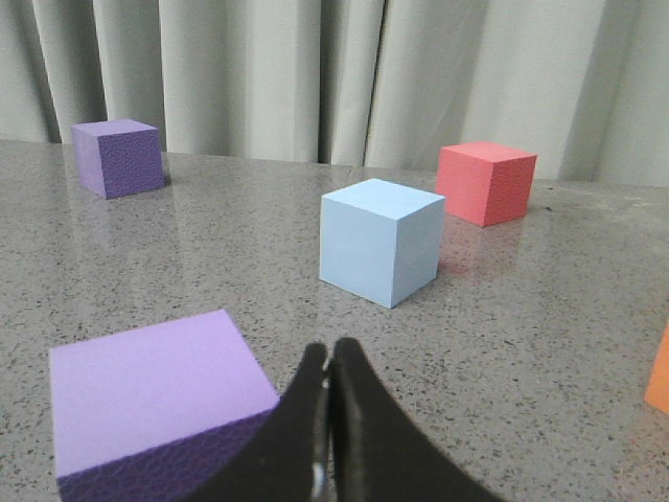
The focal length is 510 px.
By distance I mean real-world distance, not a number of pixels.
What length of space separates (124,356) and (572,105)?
561mm

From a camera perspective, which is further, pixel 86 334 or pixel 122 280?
pixel 122 280

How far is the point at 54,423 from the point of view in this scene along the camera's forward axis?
0.144m

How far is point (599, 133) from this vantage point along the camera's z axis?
2.013ft

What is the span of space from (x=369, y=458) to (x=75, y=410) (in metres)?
0.111

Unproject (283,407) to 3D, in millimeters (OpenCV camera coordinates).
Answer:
(-8, 28, 86)

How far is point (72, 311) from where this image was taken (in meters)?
0.307

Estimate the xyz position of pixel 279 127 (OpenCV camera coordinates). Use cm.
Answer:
(-6.4, -13.9, 64.0)

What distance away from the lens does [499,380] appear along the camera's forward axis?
263 mm

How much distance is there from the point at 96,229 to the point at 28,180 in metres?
0.171

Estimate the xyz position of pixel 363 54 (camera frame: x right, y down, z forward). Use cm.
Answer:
(3.6, -21.0, 58.9)

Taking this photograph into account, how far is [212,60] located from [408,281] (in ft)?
1.429

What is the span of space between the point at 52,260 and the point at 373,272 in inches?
8.88

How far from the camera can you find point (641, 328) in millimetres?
314

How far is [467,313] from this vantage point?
0.323 metres

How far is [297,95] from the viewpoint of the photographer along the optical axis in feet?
2.022

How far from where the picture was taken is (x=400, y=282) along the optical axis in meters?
0.328

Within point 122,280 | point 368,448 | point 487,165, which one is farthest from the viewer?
point 487,165

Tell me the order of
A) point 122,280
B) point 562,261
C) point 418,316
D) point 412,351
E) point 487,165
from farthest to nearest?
1. point 487,165
2. point 562,261
3. point 122,280
4. point 418,316
5. point 412,351

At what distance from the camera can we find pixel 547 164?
61.3 centimetres

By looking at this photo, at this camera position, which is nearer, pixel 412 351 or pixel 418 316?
pixel 412 351

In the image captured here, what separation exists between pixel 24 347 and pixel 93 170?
253mm

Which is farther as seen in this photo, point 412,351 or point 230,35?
point 230,35
